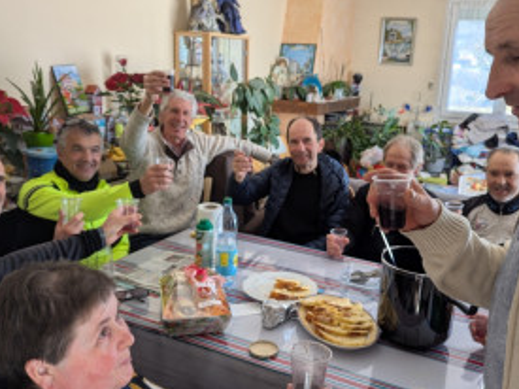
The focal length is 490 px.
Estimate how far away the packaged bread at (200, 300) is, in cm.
133.5
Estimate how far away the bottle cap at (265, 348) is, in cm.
120.6
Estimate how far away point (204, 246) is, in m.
1.65
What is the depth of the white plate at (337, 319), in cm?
125.6
